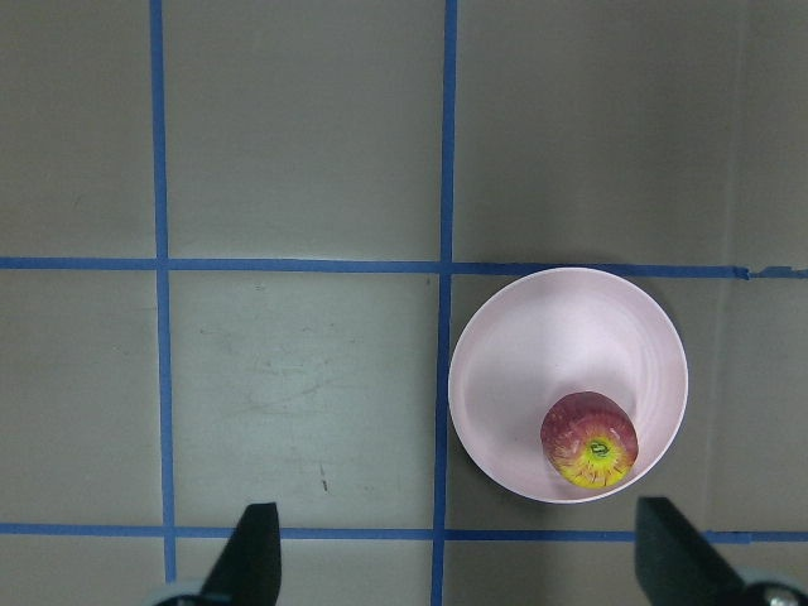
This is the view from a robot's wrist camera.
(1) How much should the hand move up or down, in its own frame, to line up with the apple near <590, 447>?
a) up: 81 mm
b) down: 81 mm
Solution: b) down: 81 mm
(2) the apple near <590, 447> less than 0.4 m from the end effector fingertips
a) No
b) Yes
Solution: b) Yes
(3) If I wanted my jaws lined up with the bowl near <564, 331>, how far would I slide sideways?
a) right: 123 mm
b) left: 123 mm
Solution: a) right: 123 mm
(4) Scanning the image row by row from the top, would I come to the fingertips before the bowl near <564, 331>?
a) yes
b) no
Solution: b) no
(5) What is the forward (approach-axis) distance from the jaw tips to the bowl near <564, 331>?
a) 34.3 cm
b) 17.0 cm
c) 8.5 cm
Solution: a) 34.3 cm
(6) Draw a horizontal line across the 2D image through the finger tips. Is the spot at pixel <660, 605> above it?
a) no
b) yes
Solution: a) no
